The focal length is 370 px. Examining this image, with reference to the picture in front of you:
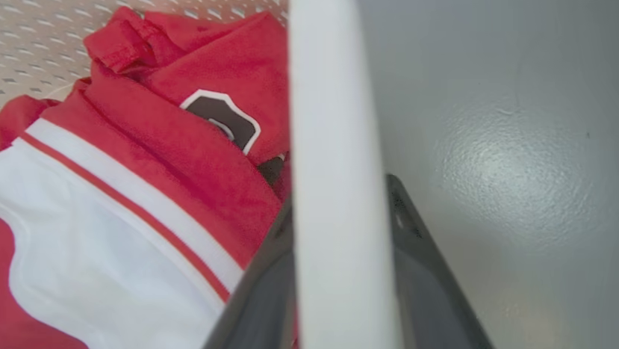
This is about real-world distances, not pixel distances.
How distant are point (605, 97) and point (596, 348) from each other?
0.110 m

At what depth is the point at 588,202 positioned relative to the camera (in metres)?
0.152

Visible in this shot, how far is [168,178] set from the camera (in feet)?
0.479

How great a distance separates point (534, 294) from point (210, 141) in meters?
0.158

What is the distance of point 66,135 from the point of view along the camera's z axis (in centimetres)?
15.0

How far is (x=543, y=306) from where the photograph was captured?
16.0cm

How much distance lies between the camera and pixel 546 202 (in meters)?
0.158

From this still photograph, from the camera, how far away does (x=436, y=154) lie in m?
0.172

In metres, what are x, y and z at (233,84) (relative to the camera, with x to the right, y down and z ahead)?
(-0.032, -0.039, 0.157)

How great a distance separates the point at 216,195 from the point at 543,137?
0.475 feet

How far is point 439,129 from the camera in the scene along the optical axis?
0.172 meters

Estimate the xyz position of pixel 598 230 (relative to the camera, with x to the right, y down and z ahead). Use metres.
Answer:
(0.125, 0.025, 0.151)

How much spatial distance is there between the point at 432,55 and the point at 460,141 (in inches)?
1.73

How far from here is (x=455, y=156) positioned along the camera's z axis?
6.67 inches

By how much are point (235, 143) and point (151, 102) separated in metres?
0.039

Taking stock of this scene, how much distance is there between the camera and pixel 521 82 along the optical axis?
0.159 meters

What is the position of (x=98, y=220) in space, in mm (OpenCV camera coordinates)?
(-82, 18, 148)
